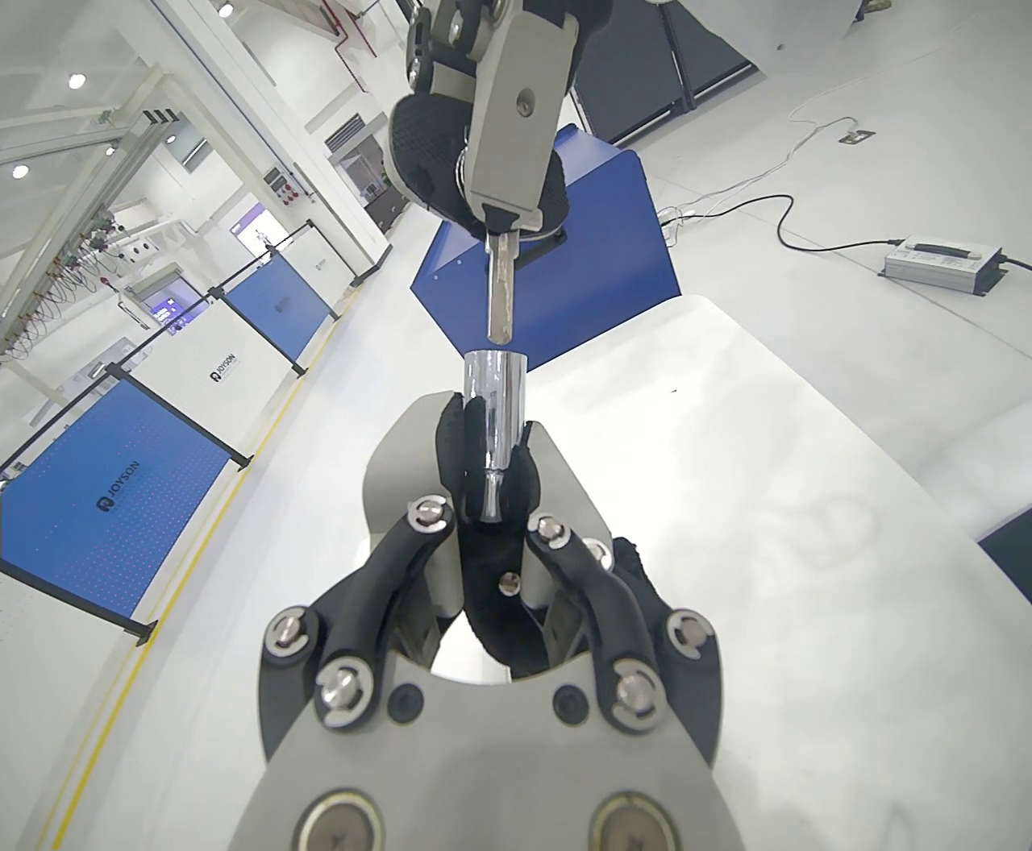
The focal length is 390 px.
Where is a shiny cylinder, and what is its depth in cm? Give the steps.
Position in the image: (496, 376)
Edge pixels: (491, 521), (496, 350)
Apparent size = √((496 − 491)² + (521 − 350)²) = 171 px
True size ≈ 5.2 cm
Depth = focal length × true size / apparent size = 390 × 5.2 / 171 = 11.9 cm
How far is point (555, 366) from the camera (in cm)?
65.8
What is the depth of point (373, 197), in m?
6.556
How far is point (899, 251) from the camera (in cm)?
105.3
